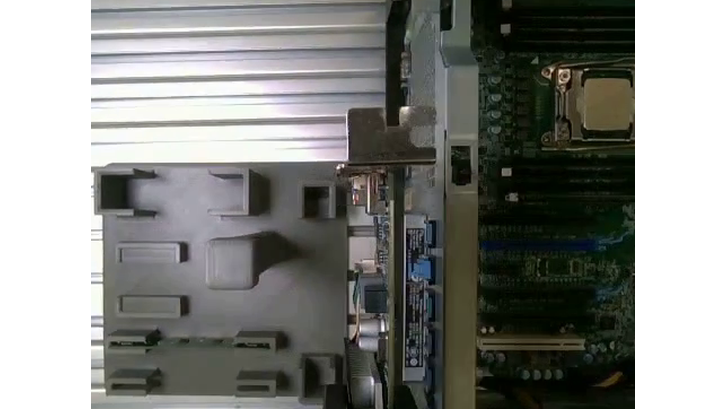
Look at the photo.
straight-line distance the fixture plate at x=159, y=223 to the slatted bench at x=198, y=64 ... 14.7 cm
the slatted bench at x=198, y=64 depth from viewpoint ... 39.8 cm
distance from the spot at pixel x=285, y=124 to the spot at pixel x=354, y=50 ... 9.1 cm
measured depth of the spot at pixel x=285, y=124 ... 39.8 cm
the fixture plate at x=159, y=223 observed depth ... 38.1 cm
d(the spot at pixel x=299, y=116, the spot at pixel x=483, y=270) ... 20.8 cm
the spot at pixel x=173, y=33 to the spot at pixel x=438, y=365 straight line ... 36.1 cm
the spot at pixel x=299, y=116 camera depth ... 39.9 cm
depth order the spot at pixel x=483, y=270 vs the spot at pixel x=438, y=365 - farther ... the spot at pixel x=483, y=270
